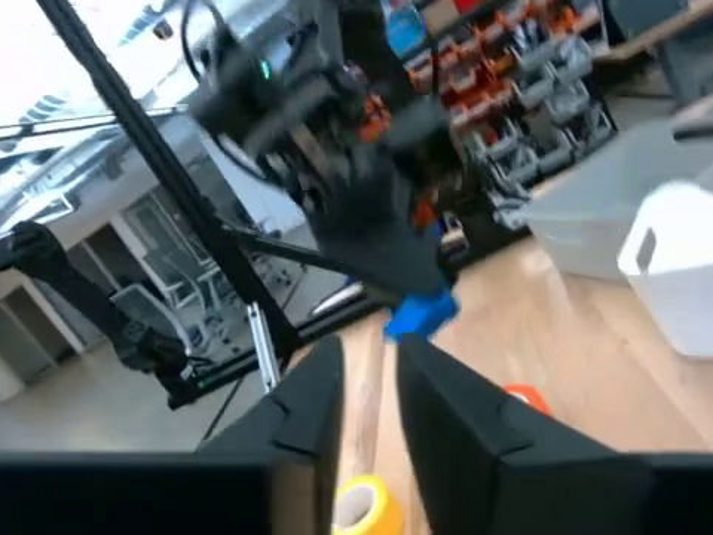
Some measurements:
How far is pixel (36, 48) from me, looking through this camera (m)?

Approximately 3.58 m.

Compare pixel (293, 430) with pixel (106, 445): which one is closer to the camera?

Pixel (293, 430).

How far does the camera sit from pixel (317, 454) (m)?

Approximately 0.06 m.

Determine the distance from pixel (36, 48) to pixel (317, 454). (in m)

Approximately 4.66 m.

Depth reading at pixel (554, 193) (m)?

Approximately 0.56 m.

what depth is pixel (294, 284) at
(in m)

Approximately 4.77 m.

